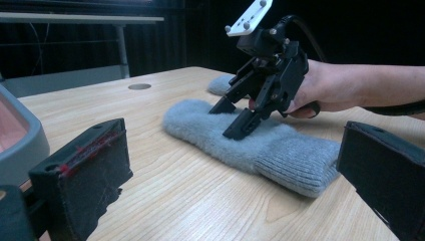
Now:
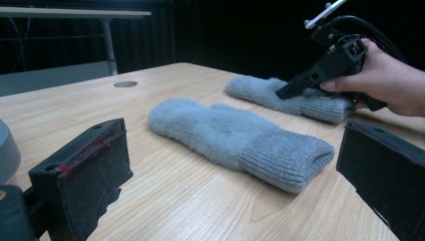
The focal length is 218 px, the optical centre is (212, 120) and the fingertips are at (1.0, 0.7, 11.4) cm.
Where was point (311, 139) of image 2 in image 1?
[328, 142]
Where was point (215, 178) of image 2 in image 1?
[229, 178]
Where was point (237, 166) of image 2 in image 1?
[252, 169]
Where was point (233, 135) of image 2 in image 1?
[247, 139]
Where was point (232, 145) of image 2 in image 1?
[247, 148]
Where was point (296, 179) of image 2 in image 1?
[313, 183]
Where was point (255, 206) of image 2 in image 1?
[269, 207]
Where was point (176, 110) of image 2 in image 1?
[191, 113]
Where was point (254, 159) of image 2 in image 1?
[269, 162]
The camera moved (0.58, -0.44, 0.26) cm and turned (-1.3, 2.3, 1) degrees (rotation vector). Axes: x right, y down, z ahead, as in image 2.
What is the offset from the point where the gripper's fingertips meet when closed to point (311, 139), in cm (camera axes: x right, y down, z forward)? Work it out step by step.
Same point in image 1: (328, 142)
Lens distortion: small
Without the rotation = (328, 142) rotated by (1.3, -2.3, -1) degrees = (317, 135)
Parallax in x = 317 - 311 = 6 px, too small to triangulate
Depth by eye: about 20.7 cm
Right of the camera = (x - centre x) * depth / focal length = (311 - 212) * 20.7 / 218 = 9.4 cm
Down from the camera = (y - centre y) * depth / focal length = (139 - 120) * 20.7 / 218 = 1.8 cm
Offset = (right, down, depth) - fingertips = (9.4, 1.8, 20.7) - (1.0, 0.7, 11.4) = (8.4, 1.1, 9.3) cm
Between the fingers? no
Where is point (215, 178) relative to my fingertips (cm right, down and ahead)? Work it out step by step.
Same point in image 1: (229, 178)
Lens distortion: small
Without the rotation = (229, 178) rotated by (1.3, -2.3, -1) degrees = (221, 172)
Parallax in x = 221 - 215 = 6 px, too small to triangulate
Depth by eye: about 21.1 cm
Right of the camera = (x - centre x) * depth / focal length = (215 - 212) * 21.1 / 218 = 0.3 cm
Down from the camera = (y - centre y) * depth / focal length = (178 - 120) * 21.1 / 218 = 5.6 cm
Offset = (right, down, depth) - fingertips = (0.3, 5.6, 21.1) - (1.0, 0.7, 11.4) = (-0.7, 4.9, 9.7) cm
Between the fingers? no
